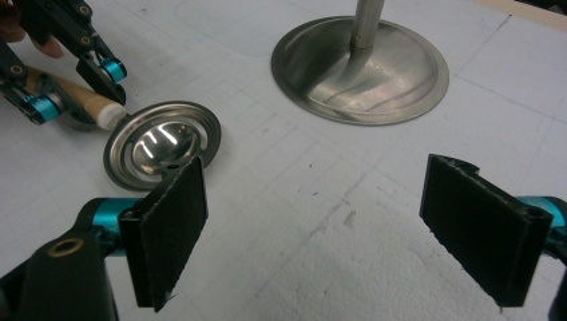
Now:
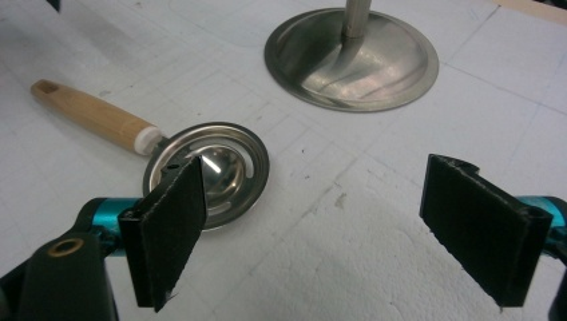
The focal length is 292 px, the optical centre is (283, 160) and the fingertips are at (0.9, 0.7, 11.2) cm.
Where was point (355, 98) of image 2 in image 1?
[363, 110]
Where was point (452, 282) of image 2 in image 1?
[466, 308]
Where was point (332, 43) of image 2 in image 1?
[339, 53]
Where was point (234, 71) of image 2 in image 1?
[240, 81]
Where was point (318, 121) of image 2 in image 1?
[326, 134]
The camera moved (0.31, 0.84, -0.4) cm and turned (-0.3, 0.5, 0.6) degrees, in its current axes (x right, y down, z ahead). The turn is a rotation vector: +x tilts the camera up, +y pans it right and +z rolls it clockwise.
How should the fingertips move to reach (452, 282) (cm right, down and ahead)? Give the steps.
In image 1: (466, 308)
Lens distortion: small
Corrected for the turn = (466, 308) rotated by (0.3, -0.5, -0.6) degrees = (464, 303)
Disparity in y = 303 − 282 = 21 px
Pixels from centre = 303 − 160 = 143 px
Depth = (focal length × move down − pixels from centre × move ahead) ÷ disparity = (292 × 0.84 − 143 × (-0.4)) ÷ 21 = (245.28 − (-57.2)) ÷ 21 = 302.48 ÷ 21 = 14.4 cm
Right of the camera ≈ 8.5 cm
Down from the camera ≈ 6.1 cm
From the fingertips = (right, down, depth) − fingertips = (8.5, 6.1, 14.4) − (0.9, 0.7, 11.2) = (7.6, 5.4, 3.2) cm
Would the fingertips close on that exact spot? no
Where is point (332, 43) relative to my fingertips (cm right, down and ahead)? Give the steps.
In image 1: (339, 53)
Lens distortion: small
Corrected for the turn = (339, 53) rotated by (0.3, -0.5, -0.6) degrees = (335, 51)
Disparity in y = 51 − 43 = 8 px, too small to triangulate
Depth by eye ≈ 24.6 cm
Right of the camera = (x − centre x) × depth ÷ focal length = (332 − 283) × 24.6 ÷ 292 = 4.1 cm
Down from the camera = (y − centre y) × depth ÷ focal length = (43 − 160) × 24.6 ÷ 292 = -9.9 cm
From the fingertips = (right, down, depth) − fingertips = (4.1, -9.9, 24.6) − (0.9, 0.7, 11.2) = (3.2, -10.6, 13.4) cm
Would the fingertips close on that exact spot? no
